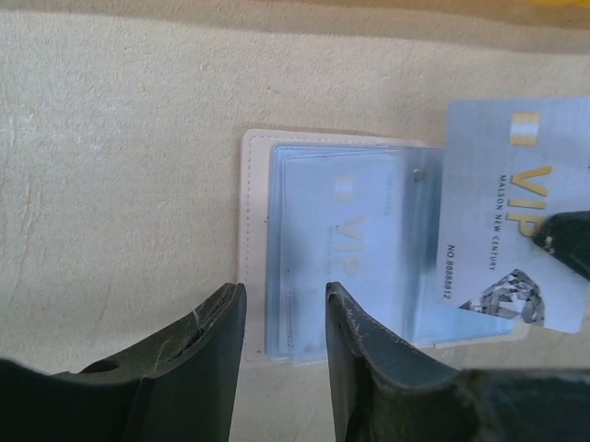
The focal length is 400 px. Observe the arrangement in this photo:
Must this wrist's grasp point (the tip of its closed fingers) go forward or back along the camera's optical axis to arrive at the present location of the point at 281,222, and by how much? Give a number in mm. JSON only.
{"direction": "forward", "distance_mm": 24}

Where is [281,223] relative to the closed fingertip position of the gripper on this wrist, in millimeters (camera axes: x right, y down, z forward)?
(-2, -25, 24)

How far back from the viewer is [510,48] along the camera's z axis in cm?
18.2

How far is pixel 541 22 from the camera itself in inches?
7.21

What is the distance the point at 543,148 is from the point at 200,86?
0.127 m

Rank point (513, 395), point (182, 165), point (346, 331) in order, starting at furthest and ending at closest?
point (182, 165), point (346, 331), point (513, 395)

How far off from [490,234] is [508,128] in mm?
39

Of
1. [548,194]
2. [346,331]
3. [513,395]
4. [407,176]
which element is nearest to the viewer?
[513,395]

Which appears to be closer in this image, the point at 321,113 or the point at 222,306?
the point at 222,306

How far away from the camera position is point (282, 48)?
15.9 centimetres

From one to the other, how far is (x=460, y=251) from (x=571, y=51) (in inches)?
4.84

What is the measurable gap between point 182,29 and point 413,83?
98 millimetres

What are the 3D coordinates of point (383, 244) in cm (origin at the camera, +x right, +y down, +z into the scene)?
(4.2, 1.1, 18.6)

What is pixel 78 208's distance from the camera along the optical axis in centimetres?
15.3

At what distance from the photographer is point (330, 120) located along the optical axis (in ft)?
0.554

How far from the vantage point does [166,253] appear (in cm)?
16.4

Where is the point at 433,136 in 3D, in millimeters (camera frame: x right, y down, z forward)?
(64, -39, 182)

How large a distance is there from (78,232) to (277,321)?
0.090 metres

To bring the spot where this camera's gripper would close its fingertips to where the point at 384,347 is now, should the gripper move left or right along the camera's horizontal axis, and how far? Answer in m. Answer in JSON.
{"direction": "right", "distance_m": 0.023}

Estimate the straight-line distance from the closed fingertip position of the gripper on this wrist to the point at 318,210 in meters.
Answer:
0.044

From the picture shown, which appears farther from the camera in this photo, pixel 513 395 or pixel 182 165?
pixel 182 165

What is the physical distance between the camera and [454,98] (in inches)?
7.09

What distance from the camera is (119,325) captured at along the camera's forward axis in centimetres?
16.5

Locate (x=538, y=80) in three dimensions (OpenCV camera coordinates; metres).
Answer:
(0.119, -0.068, 0.189)

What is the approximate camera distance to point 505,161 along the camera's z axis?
0.140 m

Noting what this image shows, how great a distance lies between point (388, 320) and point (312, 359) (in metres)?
0.042

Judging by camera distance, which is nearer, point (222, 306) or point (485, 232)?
point (222, 306)
